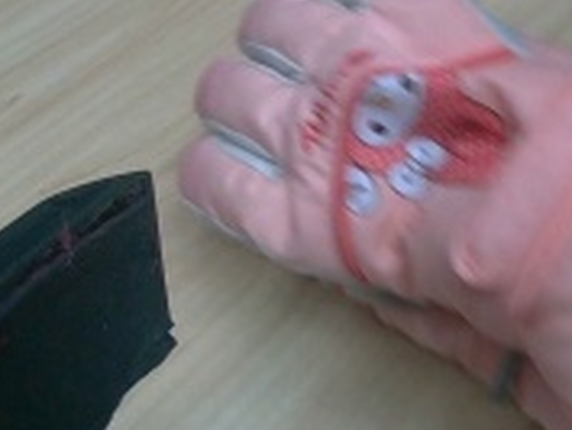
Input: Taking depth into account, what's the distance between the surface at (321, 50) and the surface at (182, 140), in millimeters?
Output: 111
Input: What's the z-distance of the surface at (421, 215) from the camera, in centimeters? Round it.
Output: 18
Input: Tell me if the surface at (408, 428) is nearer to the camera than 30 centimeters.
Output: Yep.
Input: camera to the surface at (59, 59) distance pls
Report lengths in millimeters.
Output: 352
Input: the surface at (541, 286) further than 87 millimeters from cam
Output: Yep.
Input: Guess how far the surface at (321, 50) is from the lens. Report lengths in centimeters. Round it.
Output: 21
